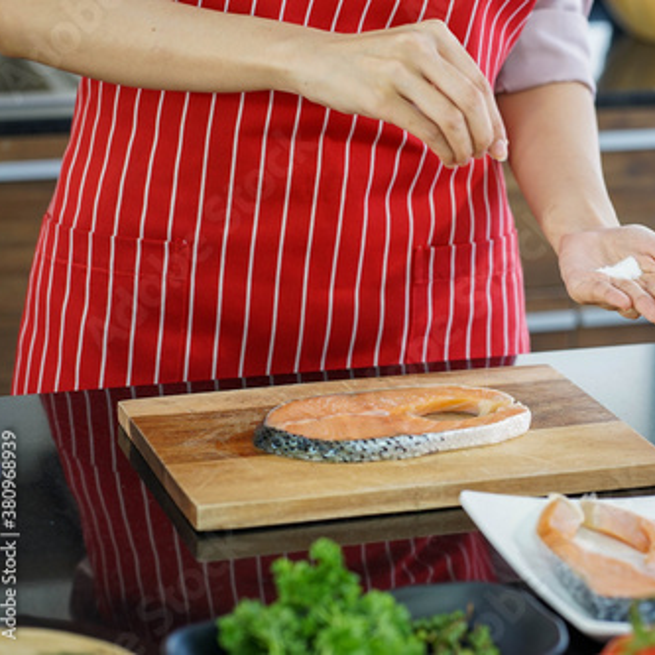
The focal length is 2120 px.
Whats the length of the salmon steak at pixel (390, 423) 19.9 cm
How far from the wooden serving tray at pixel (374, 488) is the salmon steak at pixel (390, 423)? 9.1 cm
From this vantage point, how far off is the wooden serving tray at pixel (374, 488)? 144.7 cm
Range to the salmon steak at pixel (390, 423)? 152.8 cm
